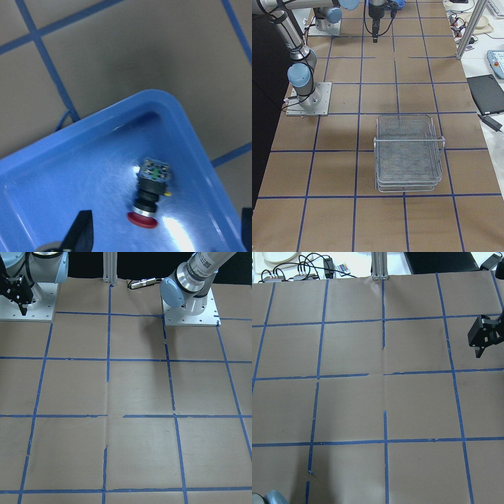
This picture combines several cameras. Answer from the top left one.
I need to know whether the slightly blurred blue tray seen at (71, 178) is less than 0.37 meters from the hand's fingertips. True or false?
True
